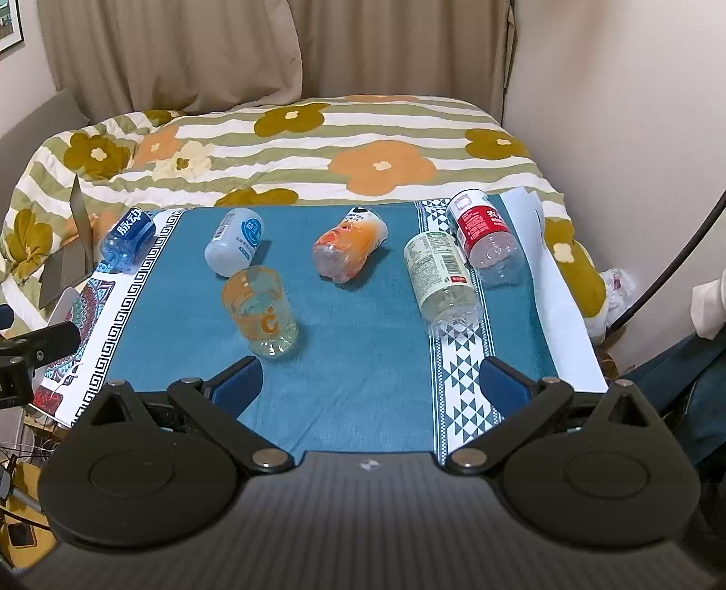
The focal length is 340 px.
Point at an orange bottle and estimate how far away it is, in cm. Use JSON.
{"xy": [350, 248], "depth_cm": 36.7}
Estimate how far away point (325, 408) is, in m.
0.302
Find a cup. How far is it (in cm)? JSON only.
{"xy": [261, 311], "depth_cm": 28.7}
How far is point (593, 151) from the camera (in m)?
0.762
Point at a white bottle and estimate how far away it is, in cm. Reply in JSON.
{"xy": [234, 248], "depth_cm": 37.4}
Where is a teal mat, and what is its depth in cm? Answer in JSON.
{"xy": [354, 327], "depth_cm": 36.1}
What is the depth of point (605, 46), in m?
0.568
